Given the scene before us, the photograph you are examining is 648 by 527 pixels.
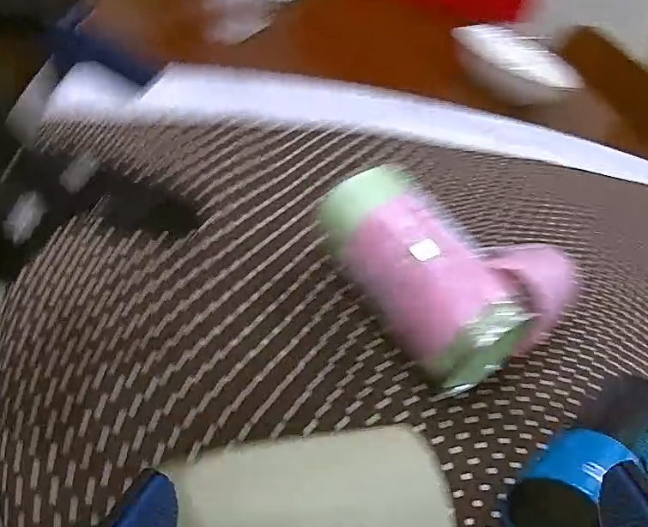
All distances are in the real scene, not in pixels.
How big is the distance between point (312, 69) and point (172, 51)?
5.80 inches

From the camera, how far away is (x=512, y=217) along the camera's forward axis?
0.43 metres

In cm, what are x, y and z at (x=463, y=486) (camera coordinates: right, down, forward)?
(6.9, 11.2, 24.5)

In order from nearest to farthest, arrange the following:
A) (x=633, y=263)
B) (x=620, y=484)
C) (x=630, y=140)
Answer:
(x=620, y=484) → (x=633, y=263) → (x=630, y=140)

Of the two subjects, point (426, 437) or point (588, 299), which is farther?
point (588, 299)

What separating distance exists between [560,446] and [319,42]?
0.53m

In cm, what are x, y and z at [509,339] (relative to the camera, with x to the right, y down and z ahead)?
(9.5, 3.8, 25.9)

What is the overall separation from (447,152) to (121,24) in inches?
15.26

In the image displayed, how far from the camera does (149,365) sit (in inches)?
9.84

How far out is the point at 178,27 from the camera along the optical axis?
0.55 m

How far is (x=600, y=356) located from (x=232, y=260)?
0.26 metres

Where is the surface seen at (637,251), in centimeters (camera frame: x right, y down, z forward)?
(31.1, -2.0, 46.5)

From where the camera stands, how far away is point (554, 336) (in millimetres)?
341

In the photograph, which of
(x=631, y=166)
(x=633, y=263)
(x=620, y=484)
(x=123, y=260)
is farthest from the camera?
(x=631, y=166)

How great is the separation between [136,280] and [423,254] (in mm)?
158

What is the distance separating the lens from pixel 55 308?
258 millimetres

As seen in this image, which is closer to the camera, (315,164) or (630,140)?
(315,164)

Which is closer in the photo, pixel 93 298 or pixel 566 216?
pixel 93 298

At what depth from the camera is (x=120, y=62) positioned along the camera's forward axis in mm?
182

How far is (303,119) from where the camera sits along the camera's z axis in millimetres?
452

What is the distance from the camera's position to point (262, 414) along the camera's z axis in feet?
0.81

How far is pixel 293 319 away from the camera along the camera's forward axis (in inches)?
11.61

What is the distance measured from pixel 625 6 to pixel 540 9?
296 millimetres
